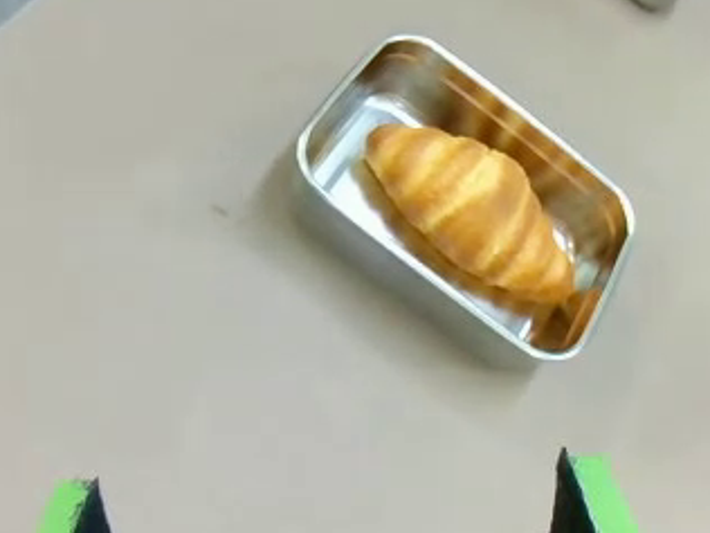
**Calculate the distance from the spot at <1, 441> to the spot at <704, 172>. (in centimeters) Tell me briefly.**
About 50.6 cm.

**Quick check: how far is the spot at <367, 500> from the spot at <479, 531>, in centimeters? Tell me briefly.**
Roughly 6.6 cm in a straight line.

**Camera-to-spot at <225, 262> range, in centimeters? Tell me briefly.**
Looks like 42.7 cm.

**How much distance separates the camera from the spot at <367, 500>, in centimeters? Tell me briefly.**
Roughly 40.8 cm from the viewpoint.

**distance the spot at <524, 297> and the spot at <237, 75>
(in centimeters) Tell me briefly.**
About 21.1 cm apart.

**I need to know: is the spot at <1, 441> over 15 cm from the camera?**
yes

